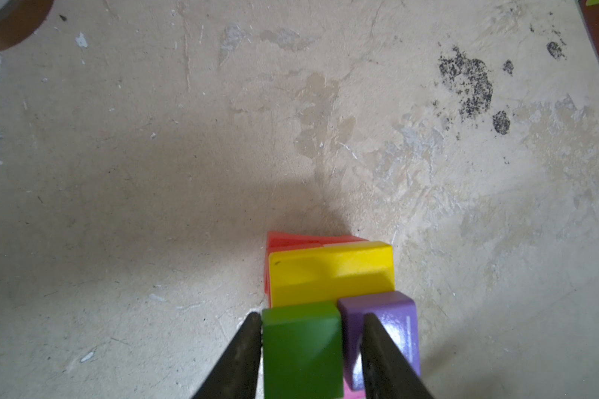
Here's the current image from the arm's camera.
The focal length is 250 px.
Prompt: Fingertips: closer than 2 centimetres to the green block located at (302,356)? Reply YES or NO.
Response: YES.

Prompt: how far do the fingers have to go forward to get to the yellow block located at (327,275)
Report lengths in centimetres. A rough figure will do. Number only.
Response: 2

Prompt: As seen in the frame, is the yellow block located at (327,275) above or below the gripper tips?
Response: Above.

